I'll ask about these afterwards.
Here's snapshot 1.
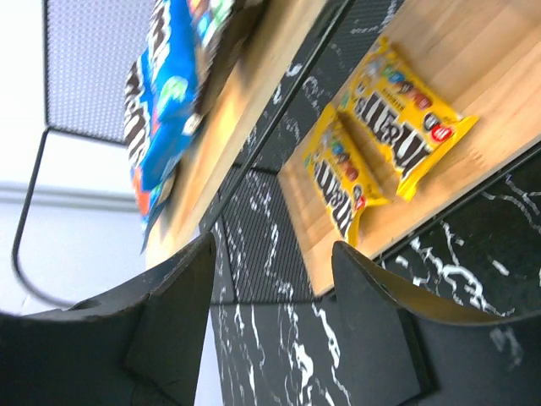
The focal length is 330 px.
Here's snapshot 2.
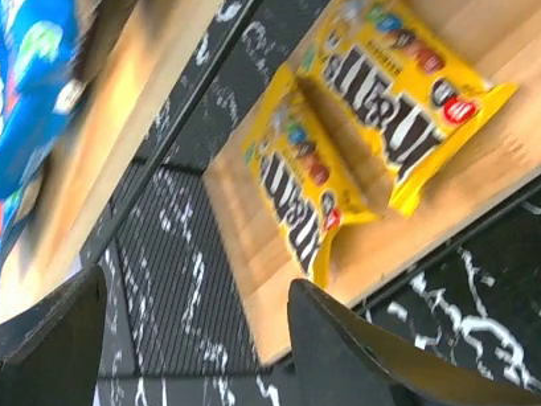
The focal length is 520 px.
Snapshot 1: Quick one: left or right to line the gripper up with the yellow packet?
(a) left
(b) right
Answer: (b)
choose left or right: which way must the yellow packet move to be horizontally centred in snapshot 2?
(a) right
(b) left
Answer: (b)
